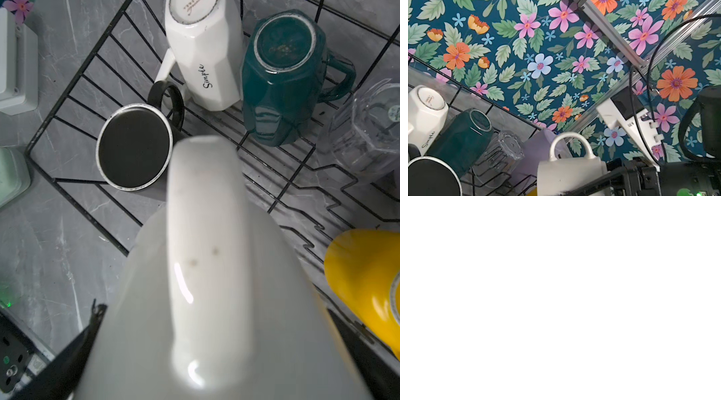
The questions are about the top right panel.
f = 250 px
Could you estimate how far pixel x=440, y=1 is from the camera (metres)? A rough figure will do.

Around 0.55 metres.

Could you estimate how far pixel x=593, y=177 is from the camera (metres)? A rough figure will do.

Around 0.29 metres.

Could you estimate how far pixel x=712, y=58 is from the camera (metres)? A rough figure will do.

Around 0.91 metres.

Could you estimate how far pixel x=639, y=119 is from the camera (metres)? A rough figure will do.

Around 0.31 metres.

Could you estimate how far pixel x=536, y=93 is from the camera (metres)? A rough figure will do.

Around 0.89 metres.

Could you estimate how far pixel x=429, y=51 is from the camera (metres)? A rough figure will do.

Around 0.61 metres.

